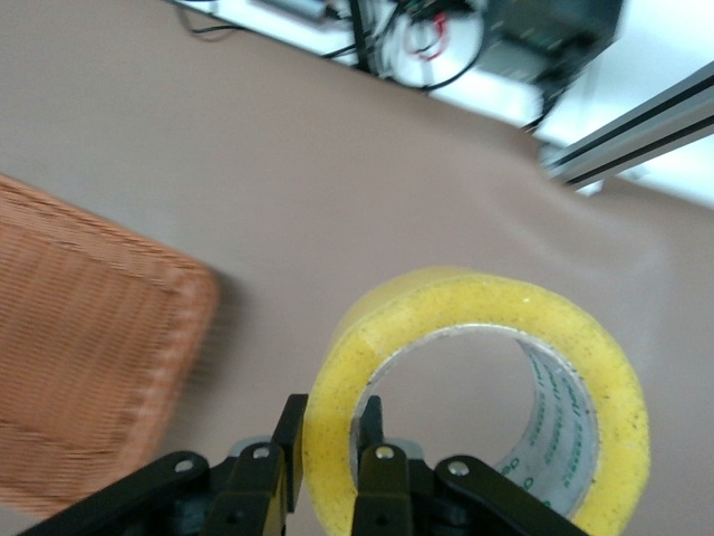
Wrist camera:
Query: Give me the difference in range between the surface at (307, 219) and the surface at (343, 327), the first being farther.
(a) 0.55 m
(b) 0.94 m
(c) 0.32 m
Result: (c) 0.32 m
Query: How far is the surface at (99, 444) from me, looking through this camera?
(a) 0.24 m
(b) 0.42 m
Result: (b) 0.42 m
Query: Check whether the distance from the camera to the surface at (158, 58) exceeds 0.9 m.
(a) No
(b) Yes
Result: (a) No
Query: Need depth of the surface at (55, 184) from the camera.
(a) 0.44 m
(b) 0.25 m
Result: (a) 0.44 m
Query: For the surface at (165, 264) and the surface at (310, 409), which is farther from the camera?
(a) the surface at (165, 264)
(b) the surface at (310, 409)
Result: (a) the surface at (165, 264)
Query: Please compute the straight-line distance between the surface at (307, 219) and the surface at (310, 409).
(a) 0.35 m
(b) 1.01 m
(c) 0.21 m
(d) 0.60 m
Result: (a) 0.35 m
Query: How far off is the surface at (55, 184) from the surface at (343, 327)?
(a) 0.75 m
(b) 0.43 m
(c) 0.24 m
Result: (b) 0.43 m
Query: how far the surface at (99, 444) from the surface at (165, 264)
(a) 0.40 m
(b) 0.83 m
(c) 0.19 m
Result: (c) 0.19 m
